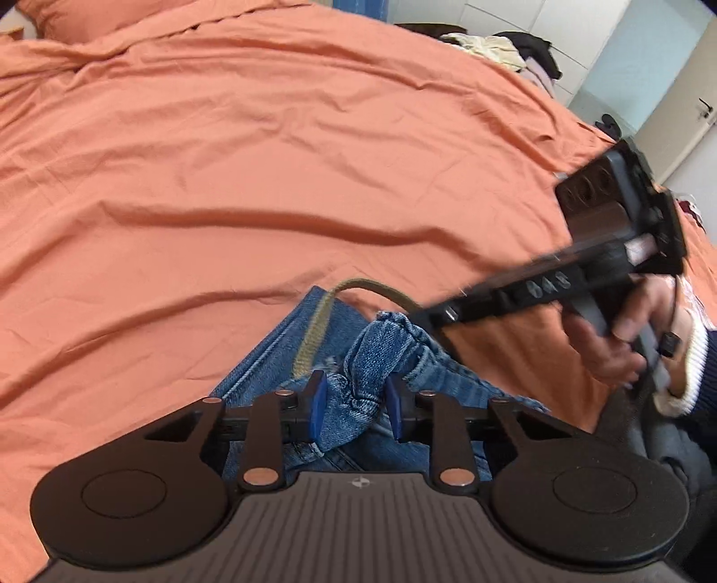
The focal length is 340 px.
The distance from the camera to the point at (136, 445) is 62 mm.
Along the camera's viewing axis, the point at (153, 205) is 258 mm out.
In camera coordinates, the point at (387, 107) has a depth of 403 mm.
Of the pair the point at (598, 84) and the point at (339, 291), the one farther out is the point at (598, 84).
